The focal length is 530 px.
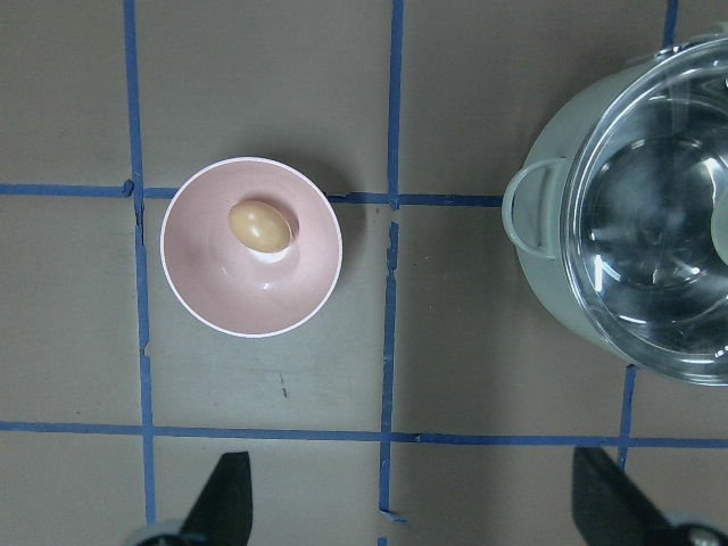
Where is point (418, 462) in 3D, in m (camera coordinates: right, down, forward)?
(0.049, 0.192, 0.531)

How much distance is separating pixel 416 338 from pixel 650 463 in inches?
10.67

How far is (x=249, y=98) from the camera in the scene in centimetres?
47.8

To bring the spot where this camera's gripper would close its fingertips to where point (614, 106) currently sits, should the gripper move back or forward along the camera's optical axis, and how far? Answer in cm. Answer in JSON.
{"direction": "forward", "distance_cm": 19.7}

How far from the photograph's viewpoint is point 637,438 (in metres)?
0.527

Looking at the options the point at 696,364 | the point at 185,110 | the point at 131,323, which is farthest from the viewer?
the point at 131,323

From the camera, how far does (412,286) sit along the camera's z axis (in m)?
0.504

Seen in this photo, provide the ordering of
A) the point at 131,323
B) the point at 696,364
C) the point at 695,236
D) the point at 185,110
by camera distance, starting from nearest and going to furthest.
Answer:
1. the point at 696,364
2. the point at 695,236
3. the point at 185,110
4. the point at 131,323

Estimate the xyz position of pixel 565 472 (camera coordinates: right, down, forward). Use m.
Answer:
(0.199, 0.203, 0.532)

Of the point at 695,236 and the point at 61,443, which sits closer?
the point at 695,236

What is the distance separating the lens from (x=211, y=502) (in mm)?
119

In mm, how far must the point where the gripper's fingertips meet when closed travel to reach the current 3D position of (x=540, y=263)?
300

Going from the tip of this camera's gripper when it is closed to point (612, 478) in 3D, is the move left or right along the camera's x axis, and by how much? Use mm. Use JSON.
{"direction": "right", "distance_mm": 47}

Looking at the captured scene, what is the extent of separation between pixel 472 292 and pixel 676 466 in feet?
0.911

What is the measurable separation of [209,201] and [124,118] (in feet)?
0.377

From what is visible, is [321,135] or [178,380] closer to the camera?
[321,135]

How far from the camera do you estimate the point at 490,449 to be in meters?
0.529

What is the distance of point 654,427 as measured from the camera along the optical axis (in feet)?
1.721

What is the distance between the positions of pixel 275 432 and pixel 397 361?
0.468 ft

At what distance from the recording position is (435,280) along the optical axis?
50.3 centimetres

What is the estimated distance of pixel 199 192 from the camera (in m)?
0.450

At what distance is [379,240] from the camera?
0.498 metres

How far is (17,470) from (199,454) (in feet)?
0.620

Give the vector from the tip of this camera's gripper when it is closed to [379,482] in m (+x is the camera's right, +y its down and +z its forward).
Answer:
(-0.001, 0.156, 0.374)

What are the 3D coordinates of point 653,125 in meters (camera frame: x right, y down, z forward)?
(0.232, -0.119, 0.428)

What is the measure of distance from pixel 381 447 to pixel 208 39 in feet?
1.377

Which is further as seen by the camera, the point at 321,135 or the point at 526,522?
the point at 526,522
